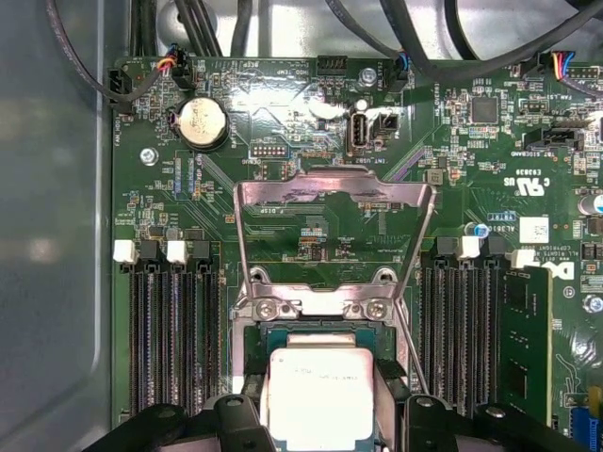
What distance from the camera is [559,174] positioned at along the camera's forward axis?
0.17m

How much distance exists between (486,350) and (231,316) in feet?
0.37

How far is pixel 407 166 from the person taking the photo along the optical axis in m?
0.17

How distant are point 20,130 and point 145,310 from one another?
0.271ft

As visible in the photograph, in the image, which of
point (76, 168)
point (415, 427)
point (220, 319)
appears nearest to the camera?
point (415, 427)

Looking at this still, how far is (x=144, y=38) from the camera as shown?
17.7cm

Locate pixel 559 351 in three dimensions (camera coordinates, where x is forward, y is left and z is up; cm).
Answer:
(16.5, -11.6, -5.4)

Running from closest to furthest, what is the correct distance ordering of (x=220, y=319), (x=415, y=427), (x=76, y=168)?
(x=415, y=427)
(x=76, y=168)
(x=220, y=319)

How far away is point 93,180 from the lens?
0.15 m

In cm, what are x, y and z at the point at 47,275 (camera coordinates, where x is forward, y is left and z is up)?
(12.4, 8.5, -1.5)

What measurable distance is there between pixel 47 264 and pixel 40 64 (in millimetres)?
66

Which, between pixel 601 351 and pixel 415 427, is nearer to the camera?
pixel 415 427

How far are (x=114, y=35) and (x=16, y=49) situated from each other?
64 millimetres

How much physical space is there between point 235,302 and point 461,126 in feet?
0.41

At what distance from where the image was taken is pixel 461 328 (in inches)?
6.37

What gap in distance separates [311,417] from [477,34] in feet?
0.63

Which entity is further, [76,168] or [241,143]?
[241,143]

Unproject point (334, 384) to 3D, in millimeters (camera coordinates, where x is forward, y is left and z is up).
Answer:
(150, -14, -62)

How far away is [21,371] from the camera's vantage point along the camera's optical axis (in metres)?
0.11

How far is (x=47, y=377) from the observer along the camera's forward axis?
0.408ft

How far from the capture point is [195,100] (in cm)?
15.7

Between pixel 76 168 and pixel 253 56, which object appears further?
pixel 253 56

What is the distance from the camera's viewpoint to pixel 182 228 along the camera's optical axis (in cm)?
16.3
